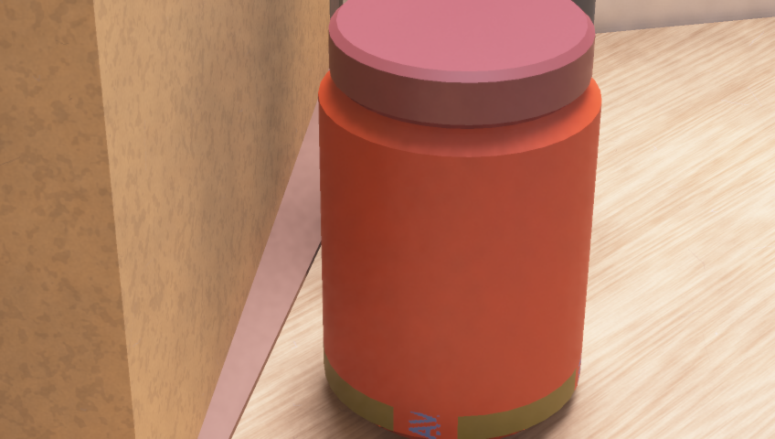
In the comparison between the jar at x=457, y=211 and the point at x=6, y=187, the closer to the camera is the point at x=6, y=187.
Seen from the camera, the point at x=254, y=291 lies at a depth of 0.483 m.
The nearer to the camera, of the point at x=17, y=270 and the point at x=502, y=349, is the point at x=17, y=270.
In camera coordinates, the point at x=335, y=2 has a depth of 0.637 m.
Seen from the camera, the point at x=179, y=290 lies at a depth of 0.387 m.
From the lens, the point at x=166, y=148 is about 0.365 m away.
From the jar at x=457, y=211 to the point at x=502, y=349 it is 0.043 m.
